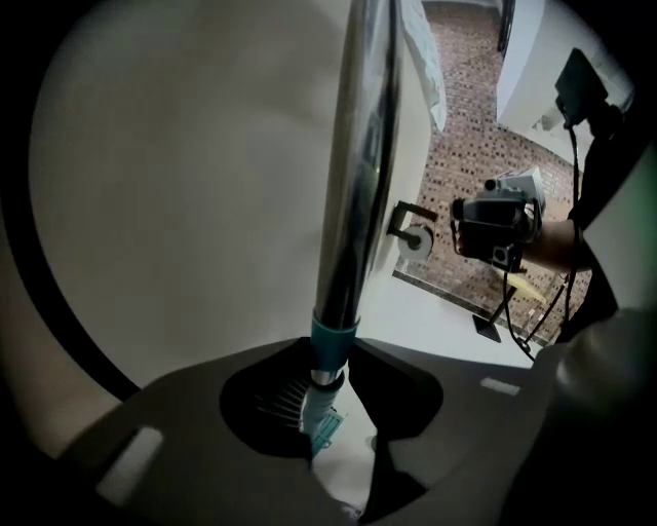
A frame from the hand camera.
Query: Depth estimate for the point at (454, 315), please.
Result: 160.2 cm.
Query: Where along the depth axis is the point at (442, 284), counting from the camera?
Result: 186.2 cm.
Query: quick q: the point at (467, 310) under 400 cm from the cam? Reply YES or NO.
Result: YES.
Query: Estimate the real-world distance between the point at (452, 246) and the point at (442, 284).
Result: 54.2 cm.
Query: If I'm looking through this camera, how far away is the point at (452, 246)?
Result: 169.3 cm.
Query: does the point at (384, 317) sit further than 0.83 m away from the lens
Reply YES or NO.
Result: YES.
